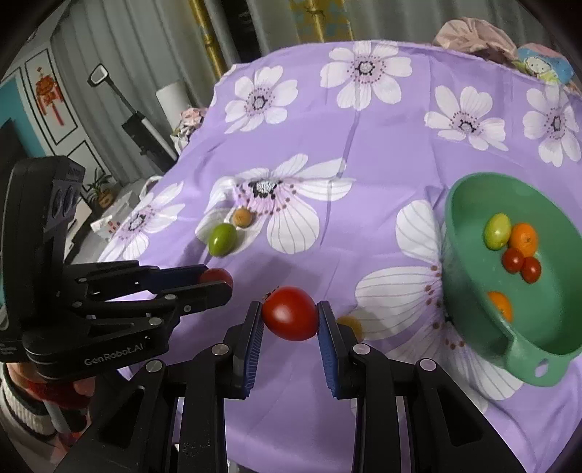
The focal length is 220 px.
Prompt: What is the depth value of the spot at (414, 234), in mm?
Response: I'd estimate 203 mm.

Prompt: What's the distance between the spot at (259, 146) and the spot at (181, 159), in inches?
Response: They're about 10.9 in apart.

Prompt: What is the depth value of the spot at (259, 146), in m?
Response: 0.471 m.

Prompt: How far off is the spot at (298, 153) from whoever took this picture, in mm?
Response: 405 mm from the camera.

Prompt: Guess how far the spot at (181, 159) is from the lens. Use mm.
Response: 575 mm or so.

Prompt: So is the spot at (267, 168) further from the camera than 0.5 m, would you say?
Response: No

